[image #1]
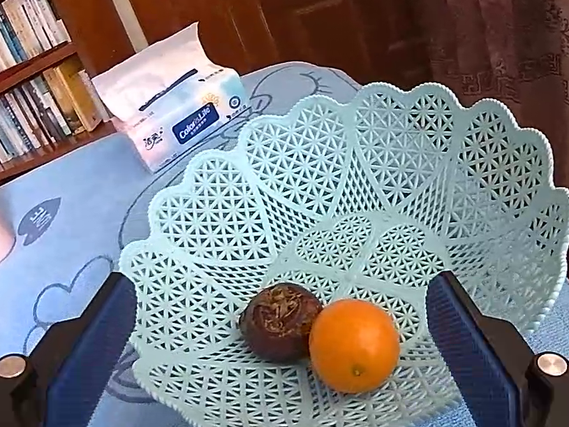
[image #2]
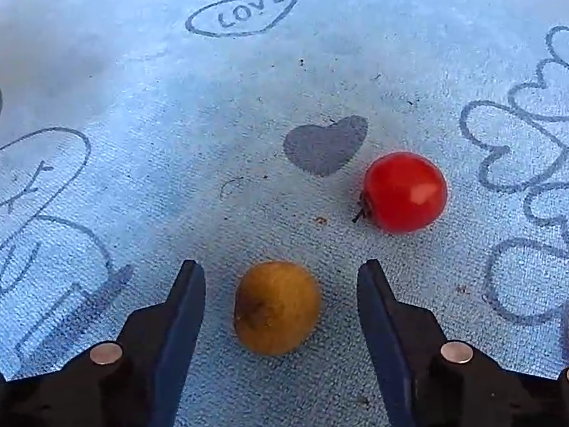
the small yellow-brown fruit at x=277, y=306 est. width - 1.0 inches
